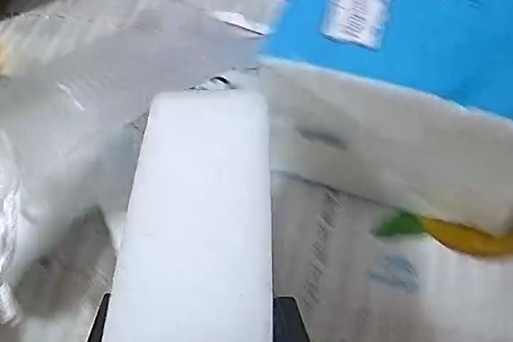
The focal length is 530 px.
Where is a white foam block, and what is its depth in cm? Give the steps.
Location: (196, 270)
Edges: (113, 277), (272, 278)
Size in the image = √((272 - 113)² + (278 - 277)²) = 159 px
True size ≈ 2.9 cm
Distance = focal length · true size / size in the image = 530 · 2.9 / 159 = 9.7 cm
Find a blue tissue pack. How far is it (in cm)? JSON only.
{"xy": [427, 42], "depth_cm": 13.4}
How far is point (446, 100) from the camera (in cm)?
12.6
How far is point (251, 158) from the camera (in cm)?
10.6
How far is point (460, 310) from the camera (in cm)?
14.7
